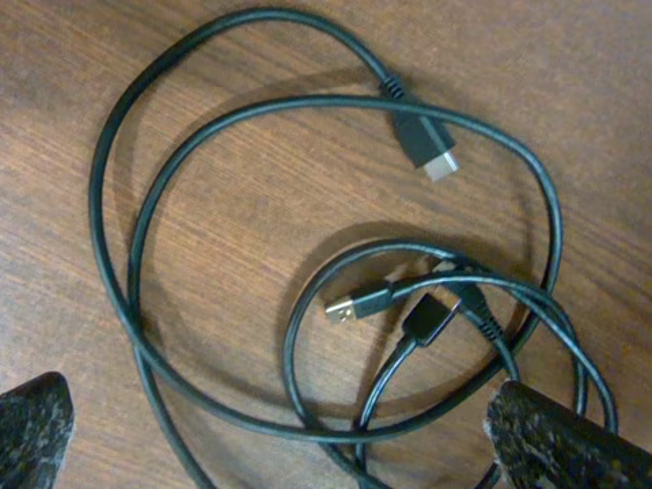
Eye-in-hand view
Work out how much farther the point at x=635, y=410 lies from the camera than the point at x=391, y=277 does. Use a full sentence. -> Relative to the point at x=391, y=277, the point at x=635, y=410 is further back by 34 millimeters.
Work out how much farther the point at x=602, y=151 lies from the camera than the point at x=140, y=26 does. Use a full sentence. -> Relative to the point at x=140, y=26, the point at x=602, y=151 is further back by 58 millimeters.
